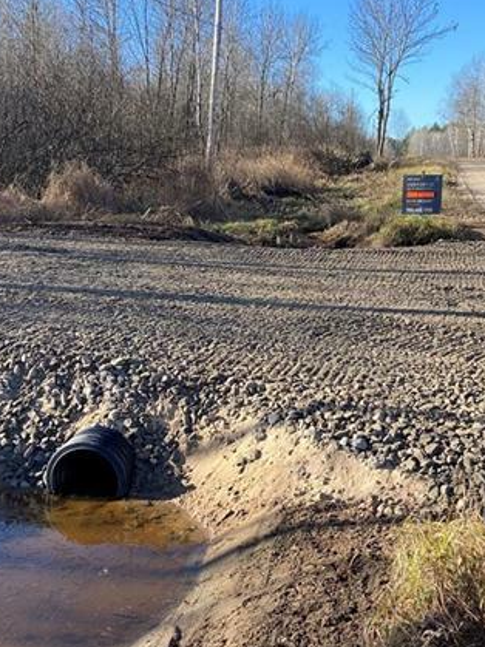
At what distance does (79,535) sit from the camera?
526cm

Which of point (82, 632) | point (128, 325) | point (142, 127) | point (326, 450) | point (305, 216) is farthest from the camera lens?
point (142, 127)

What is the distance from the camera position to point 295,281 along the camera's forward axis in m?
10.8

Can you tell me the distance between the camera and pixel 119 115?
23187mm

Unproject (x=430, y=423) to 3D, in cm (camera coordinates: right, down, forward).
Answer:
(123, 66, 520)

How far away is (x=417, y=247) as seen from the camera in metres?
14.7

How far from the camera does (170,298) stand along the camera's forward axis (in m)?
9.31

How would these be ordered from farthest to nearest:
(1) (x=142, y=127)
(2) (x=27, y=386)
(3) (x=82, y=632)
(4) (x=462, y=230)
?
(1) (x=142, y=127) > (4) (x=462, y=230) > (2) (x=27, y=386) > (3) (x=82, y=632)

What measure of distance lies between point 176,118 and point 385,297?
2082 cm

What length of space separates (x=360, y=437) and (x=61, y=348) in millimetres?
3112

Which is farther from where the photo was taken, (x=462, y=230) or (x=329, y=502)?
(x=462, y=230)

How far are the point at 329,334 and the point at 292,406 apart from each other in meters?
2.16

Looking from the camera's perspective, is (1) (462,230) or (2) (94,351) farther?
(1) (462,230)

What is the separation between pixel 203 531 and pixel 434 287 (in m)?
6.27

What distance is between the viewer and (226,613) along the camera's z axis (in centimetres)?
384

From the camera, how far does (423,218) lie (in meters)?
16.4

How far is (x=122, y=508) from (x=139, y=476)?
0.29 meters

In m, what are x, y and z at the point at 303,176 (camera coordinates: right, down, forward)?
(2.26, -5.43, 30.18)

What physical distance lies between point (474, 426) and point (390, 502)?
1.05 meters

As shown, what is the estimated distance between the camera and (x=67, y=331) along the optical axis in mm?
7495

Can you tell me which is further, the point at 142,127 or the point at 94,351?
the point at 142,127

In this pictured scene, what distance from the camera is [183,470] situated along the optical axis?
222 inches

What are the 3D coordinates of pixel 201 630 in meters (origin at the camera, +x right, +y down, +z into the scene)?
(-0.20, 1.51, 3.80)
